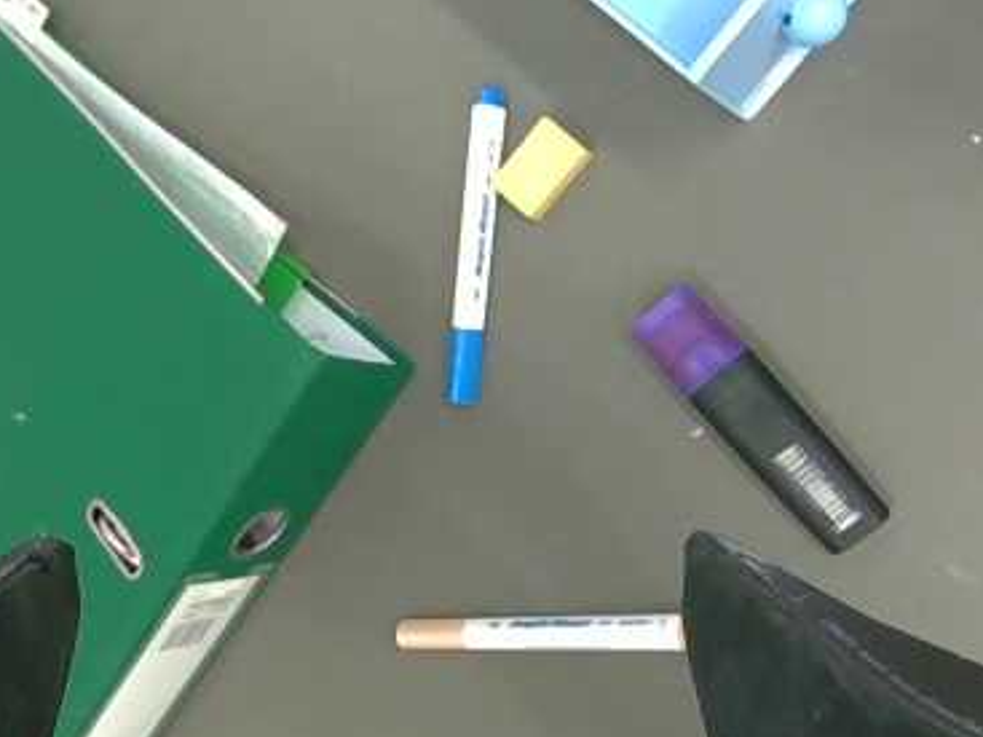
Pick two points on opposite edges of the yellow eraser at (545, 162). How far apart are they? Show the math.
Actual span ≈ 3.4 cm
Opposite edges: (509, 207), (569, 135)
Apparent span = √((569 - 509)² + (207 - 135)²) = 94 px
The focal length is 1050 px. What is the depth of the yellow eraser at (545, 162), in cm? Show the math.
Distance from the camera = focal length · actual span / apparent span = 1050 · 3.4 / 94 = 38.0 cm
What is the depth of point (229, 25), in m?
0.47
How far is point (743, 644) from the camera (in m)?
0.12
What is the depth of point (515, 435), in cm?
41.5
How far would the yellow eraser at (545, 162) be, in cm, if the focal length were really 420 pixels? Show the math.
Distance from the camera = focal length · actual span / apparent span = 420 · 3.4 / 94 = 15.2 cm
